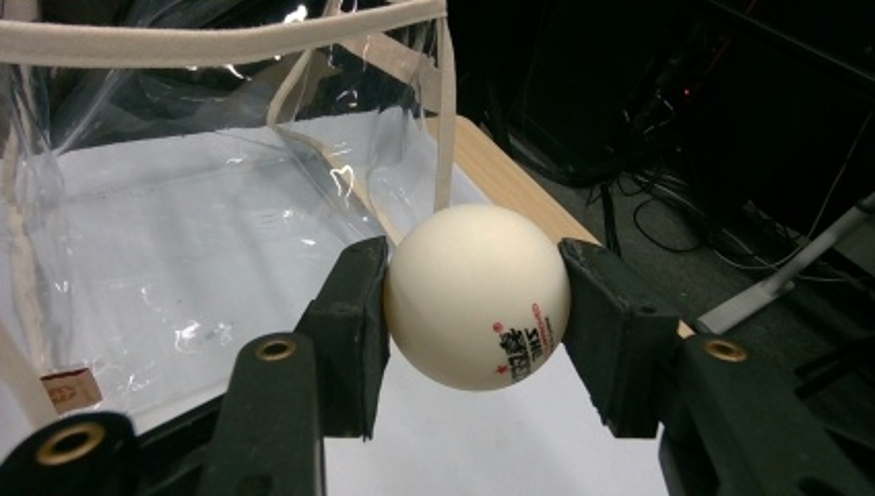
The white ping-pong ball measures 3.7 centimeters across.
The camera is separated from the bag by 37.6 centimeters.
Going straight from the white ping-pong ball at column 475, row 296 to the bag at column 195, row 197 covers 36.5 centimeters.
